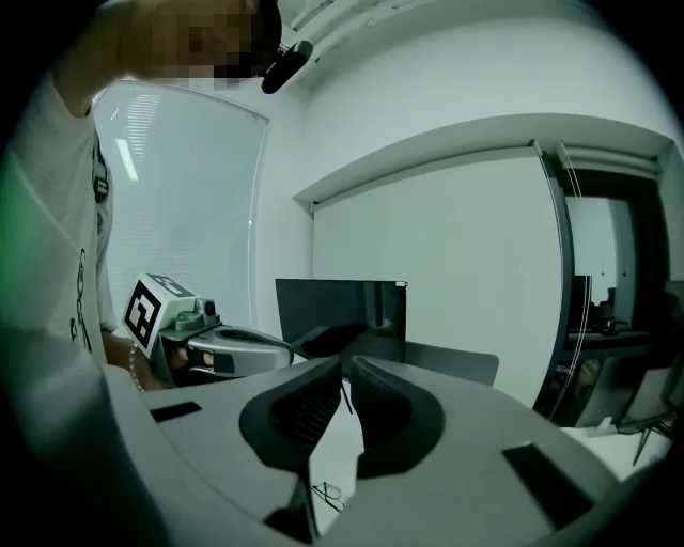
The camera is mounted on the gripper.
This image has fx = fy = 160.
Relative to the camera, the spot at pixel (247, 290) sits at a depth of 91.0 cm.
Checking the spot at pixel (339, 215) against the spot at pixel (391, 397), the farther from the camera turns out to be the spot at pixel (339, 215).
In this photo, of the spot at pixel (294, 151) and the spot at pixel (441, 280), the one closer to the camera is the spot at pixel (441, 280).
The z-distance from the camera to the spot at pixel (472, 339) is 53.8 cm.
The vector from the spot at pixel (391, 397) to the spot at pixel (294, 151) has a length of 152.7 cm.
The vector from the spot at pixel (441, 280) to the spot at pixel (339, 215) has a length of 71.2 cm.
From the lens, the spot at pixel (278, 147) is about 98.8 cm away.
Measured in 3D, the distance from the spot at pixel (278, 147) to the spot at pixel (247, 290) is 106.3 cm.
